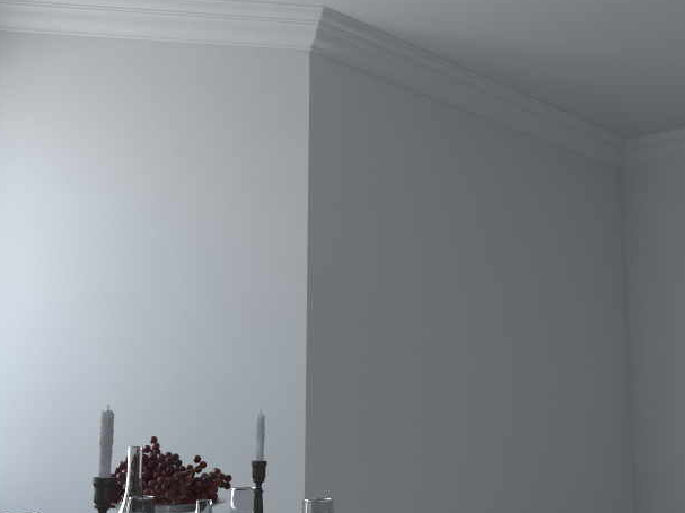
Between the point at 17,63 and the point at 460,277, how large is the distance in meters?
2.78

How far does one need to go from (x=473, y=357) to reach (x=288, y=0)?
7.81 ft

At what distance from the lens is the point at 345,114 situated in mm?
5376

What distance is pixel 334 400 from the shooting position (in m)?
5.08

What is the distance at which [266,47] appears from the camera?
518 cm

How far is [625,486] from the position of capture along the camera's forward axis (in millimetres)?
7218

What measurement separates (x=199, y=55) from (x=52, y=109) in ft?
2.58

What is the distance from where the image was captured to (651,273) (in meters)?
7.41

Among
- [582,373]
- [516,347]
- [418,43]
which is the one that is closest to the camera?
[418,43]

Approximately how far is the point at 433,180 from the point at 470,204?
37cm

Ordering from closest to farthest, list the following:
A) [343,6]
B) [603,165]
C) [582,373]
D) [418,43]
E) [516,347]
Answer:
1. [343,6]
2. [418,43]
3. [516,347]
4. [582,373]
5. [603,165]

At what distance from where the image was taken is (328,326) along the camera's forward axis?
5104 mm

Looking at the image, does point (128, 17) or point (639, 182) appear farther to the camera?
point (639, 182)

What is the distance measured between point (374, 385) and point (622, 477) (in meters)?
2.77

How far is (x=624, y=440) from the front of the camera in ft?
23.9

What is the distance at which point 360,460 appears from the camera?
5.17 meters

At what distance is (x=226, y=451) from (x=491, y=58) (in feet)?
8.99

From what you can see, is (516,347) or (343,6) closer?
(343,6)

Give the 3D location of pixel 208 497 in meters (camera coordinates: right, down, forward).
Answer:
(-0.37, 0.67, 2.77)

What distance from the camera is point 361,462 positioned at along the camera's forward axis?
5.18m

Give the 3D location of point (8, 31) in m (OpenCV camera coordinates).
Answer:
(-1.67, -1.13, 4.96)

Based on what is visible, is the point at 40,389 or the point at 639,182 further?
the point at 639,182

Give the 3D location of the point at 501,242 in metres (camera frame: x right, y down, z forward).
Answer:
(1.01, -0.09, 6.36)
